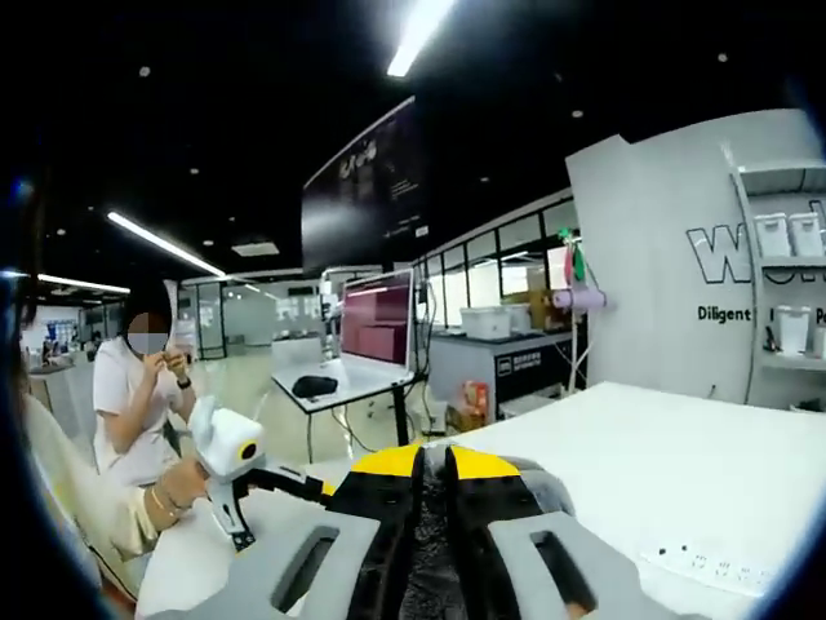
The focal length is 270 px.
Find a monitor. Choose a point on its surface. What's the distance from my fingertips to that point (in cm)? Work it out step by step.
Where the fingertips would meet: at (452, 434), depth: about 12.8 cm
Monitor: at (377, 309), depth: about 71.1 cm
Ahead = object depth - fingertip depth = 71.1 - 12.8 = 58.3 cm
Right of the fingertips: about -14.7 cm
Down from the fingertips: about -9.1 cm
Straight-line distance = sqrt(ahead^2 + right^2 + down^2) = sqrt(58.3^2 + (-14.7)^2 + (-9.1)^2) = 60.8 cm
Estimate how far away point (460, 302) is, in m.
5.643
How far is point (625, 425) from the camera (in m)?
0.475
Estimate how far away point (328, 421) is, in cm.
258.2
